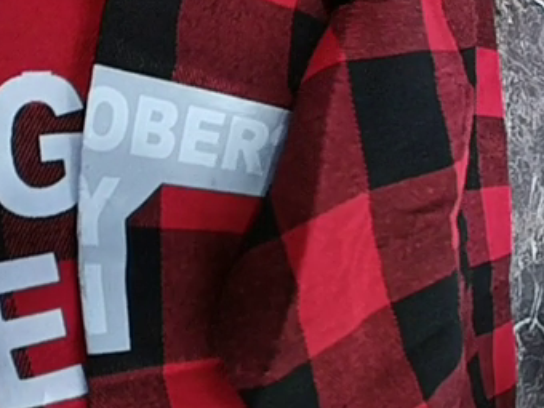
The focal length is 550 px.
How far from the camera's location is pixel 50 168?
125mm

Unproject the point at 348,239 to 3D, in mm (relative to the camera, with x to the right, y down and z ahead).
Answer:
(22, 10, 157)

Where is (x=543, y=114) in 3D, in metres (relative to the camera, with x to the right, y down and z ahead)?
(0.194, -0.069, 0.361)

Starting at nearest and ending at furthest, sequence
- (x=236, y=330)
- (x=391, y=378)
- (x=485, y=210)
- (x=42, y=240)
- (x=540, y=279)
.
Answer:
1. (x=42, y=240)
2. (x=236, y=330)
3. (x=391, y=378)
4. (x=485, y=210)
5. (x=540, y=279)

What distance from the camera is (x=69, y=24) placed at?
129mm

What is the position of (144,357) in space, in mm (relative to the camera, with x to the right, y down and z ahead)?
(-33, 39, 136)

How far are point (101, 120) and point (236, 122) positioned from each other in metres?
0.040

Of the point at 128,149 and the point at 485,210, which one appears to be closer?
the point at 128,149

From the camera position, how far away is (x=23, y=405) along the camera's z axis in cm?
11.8

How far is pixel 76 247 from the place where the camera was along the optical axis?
5.06 inches

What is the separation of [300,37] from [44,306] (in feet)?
0.358

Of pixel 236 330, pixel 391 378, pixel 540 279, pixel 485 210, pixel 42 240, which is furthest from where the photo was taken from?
pixel 540 279

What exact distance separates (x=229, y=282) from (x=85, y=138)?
2.25 inches

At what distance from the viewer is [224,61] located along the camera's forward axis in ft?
0.496

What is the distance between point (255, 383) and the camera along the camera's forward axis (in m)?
0.145

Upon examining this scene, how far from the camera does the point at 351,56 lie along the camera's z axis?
16.1 centimetres

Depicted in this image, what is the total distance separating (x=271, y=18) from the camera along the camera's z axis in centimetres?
16.1

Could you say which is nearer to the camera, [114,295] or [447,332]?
[114,295]

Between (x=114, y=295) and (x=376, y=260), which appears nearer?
(x=114, y=295)

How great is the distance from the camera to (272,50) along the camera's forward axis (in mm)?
162

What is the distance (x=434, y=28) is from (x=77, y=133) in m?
0.119

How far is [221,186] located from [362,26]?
67 millimetres

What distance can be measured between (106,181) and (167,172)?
0.057 ft
